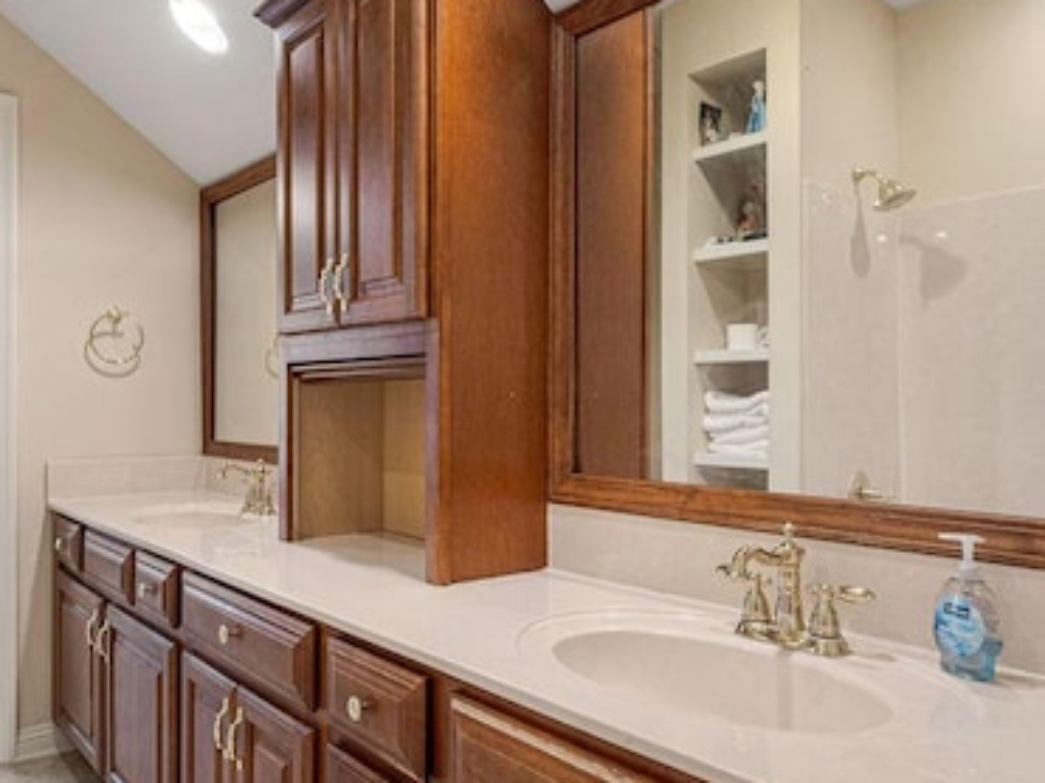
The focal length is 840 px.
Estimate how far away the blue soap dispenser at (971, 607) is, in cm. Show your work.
Edge pixels: (968, 533), (967, 679)
Physical size ≈ 19.0 cm
Apparent size = √((968 - 967)² + (679 - 533)²) = 146 px
Distance = focal length · physical size / apparent size = 840 · 19.0 / 146 = 109.3 cm
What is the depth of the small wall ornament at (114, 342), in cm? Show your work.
Edge pixels: (114, 306), (114, 379)
Physical size ≈ 26.2 cm
Apparent size = 379 - 306 = 73 px
Distance = focal length · physical size / apparent size = 840 · 26.2 / 73 = 301.5 cm
